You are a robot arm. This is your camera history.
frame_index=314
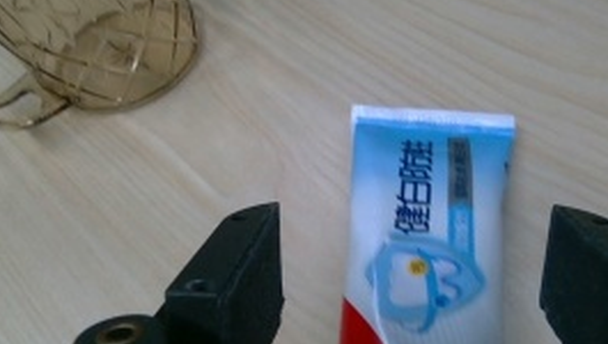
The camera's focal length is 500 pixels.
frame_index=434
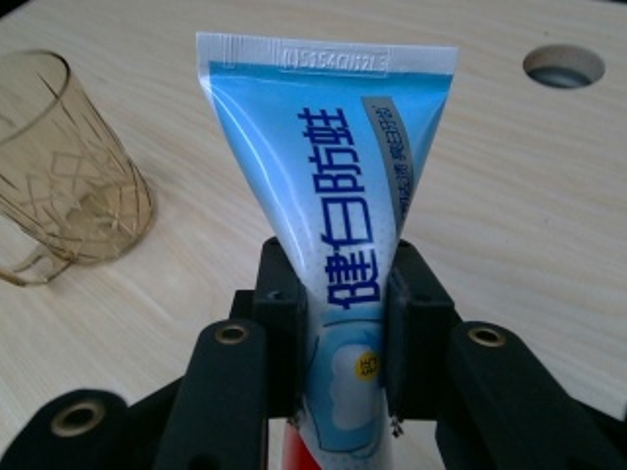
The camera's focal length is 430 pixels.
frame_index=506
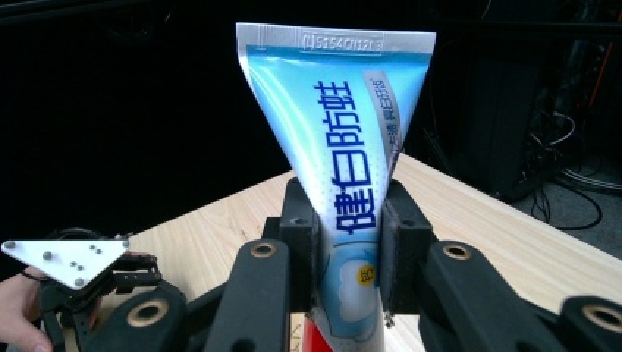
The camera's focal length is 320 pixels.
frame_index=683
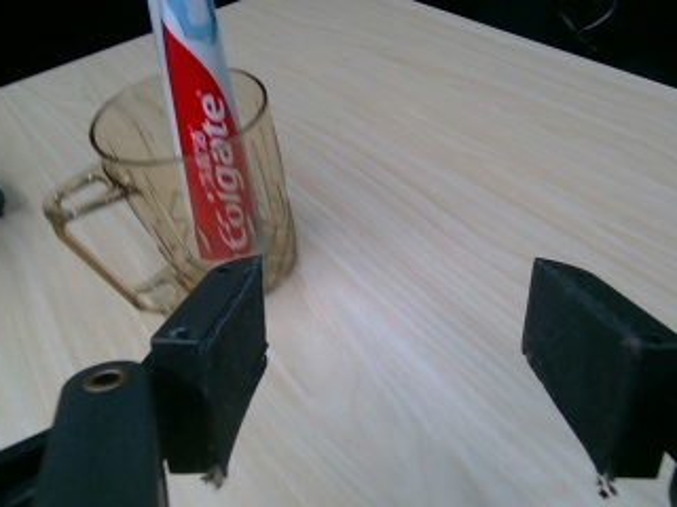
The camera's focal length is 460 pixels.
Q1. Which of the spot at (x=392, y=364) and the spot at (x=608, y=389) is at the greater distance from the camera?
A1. the spot at (x=392, y=364)

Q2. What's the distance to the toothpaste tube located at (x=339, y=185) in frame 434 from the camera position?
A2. approx. 88 millimeters

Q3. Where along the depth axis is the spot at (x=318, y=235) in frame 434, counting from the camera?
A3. approx. 85 millimeters

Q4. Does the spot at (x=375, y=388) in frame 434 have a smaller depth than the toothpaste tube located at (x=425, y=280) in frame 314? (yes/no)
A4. yes

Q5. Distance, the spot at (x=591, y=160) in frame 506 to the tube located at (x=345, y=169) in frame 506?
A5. approx. 1915 millimeters

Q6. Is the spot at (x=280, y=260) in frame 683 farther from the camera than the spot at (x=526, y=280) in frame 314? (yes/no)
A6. yes

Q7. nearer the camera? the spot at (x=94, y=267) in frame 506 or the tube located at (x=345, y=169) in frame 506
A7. the tube located at (x=345, y=169) in frame 506

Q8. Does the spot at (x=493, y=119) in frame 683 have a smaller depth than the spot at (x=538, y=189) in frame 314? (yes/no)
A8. no

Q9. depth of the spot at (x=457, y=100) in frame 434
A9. approx. 289 millimeters

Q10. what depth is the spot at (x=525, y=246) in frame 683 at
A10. approx. 261 millimeters

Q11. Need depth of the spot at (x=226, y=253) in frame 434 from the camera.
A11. approx. 249 millimeters

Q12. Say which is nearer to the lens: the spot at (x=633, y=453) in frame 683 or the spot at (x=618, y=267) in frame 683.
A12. the spot at (x=633, y=453) in frame 683

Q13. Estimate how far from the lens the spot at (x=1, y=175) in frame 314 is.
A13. approx. 217 millimeters

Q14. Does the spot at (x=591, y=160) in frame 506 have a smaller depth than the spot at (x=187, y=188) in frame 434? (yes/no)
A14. no

